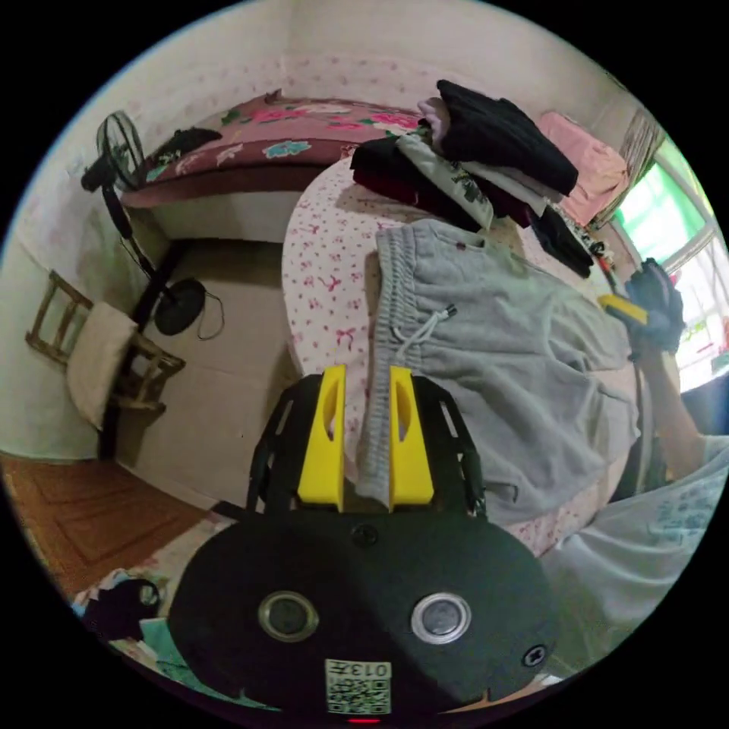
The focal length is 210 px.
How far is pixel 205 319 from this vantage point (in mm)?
1139

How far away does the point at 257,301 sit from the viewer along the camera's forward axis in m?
1.222

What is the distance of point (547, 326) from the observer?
371 mm

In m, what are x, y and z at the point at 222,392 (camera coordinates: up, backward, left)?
(-0.130, -1.055, 0.841)

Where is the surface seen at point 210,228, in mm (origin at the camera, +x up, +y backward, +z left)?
(909, -967, 1018)

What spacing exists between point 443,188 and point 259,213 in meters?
1.028

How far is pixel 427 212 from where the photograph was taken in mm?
417

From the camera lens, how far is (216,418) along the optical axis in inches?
39.83

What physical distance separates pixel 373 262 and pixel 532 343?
13.23 inches

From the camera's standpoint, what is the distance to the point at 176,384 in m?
1.008

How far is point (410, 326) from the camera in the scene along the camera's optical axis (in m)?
0.299

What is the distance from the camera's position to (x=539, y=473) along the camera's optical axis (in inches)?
11.22

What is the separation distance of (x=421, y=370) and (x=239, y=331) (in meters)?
1.254

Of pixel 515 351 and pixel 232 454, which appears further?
pixel 232 454

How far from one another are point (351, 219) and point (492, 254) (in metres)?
0.303

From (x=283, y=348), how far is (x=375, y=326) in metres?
1.023

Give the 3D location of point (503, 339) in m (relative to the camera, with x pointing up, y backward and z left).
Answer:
(0.054, -0.327, -0.234)

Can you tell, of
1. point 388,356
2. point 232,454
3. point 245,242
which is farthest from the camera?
point 245,242

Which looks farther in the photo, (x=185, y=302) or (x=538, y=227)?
(x=185, y=302)

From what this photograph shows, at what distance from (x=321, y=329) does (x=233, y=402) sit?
3.446 feet

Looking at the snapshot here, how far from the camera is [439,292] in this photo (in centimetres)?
31.9

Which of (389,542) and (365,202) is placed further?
(365,202)

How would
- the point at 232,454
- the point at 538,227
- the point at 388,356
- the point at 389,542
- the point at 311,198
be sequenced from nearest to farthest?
the point at 389,542, the point at 388,356, the point at 311,198, the point at 538,227, the point at 232,454
